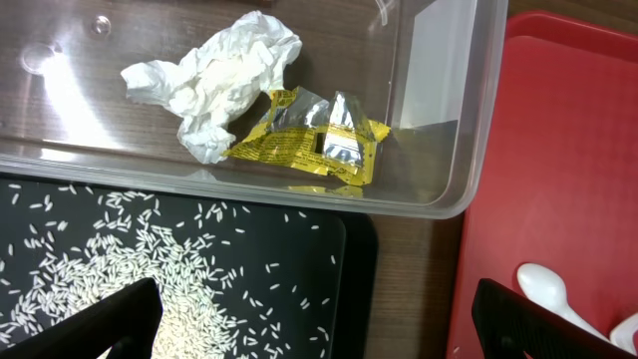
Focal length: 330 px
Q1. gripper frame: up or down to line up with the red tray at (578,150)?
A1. down

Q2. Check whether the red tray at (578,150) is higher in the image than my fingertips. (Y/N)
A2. Y

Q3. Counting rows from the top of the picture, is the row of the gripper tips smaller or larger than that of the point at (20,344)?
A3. smaller

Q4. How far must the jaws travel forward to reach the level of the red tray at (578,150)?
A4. 19.7 cm

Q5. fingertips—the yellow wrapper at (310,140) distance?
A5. 11.3 cm

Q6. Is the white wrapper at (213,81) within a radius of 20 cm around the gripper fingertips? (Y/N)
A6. Y

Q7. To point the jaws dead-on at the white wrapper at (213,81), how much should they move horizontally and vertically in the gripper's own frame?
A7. 6.2 cm to the left, 4.1 cm up

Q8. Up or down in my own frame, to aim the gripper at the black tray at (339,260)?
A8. down

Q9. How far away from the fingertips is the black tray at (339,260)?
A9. 14.8 cm

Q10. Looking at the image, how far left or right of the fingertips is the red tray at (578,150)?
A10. 23.0 cm to the right

